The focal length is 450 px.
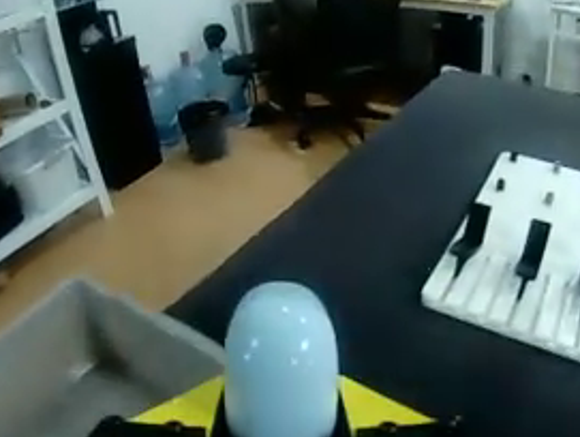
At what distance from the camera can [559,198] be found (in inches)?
17.54

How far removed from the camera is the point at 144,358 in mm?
289

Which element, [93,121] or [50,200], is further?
[93,121]

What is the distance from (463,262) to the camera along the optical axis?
1.190 ft

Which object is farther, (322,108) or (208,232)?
(322,108)

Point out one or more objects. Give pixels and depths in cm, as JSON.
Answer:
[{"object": "pale blue earbud case", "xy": [279, 365], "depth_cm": 8.9}]

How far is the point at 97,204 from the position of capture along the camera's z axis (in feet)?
6.32

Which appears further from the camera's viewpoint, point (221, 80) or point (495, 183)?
point (221, 80)

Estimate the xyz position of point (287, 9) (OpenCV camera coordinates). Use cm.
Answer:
(-0.6, -99.7, 199.3)

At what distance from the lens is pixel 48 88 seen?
1781 mm

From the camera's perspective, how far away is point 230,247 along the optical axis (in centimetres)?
163.2

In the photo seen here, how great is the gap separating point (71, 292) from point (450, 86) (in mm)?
738

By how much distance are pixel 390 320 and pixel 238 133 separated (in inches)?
88.09

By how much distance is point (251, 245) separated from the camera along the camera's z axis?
17.49 inches

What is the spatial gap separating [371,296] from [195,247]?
1.35m

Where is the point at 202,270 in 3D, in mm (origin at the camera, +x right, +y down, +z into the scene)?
(-305, 183, 1544)

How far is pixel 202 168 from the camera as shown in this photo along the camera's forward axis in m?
2.18

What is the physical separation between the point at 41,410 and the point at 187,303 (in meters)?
0.16
